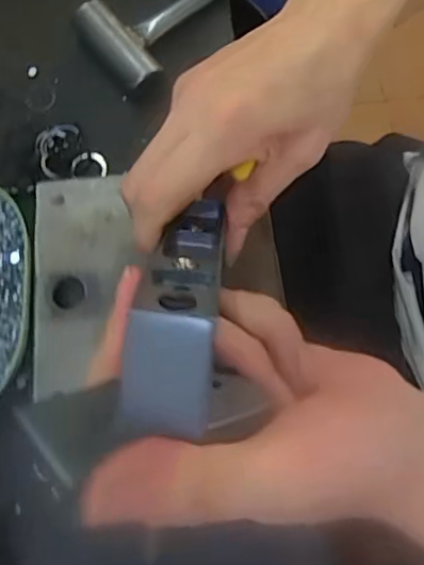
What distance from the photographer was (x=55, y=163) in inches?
16.82

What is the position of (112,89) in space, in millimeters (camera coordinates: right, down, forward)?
(-75, -143, 442)

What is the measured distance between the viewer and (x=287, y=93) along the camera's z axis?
0.925 feet

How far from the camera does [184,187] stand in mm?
284

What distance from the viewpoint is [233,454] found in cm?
21.9

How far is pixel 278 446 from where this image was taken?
0.749 ft

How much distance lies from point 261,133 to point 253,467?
14.1cm

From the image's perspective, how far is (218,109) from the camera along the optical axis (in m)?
0.275

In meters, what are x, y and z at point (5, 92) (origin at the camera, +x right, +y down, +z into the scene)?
(-0.154, -0.142, 0.444)

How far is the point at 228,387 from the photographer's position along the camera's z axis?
252 millimetres

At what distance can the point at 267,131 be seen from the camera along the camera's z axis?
28.5cm

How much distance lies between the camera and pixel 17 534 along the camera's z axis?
0.392 m

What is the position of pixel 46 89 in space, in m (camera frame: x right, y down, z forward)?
(-0.124, -0.143, 0.442)
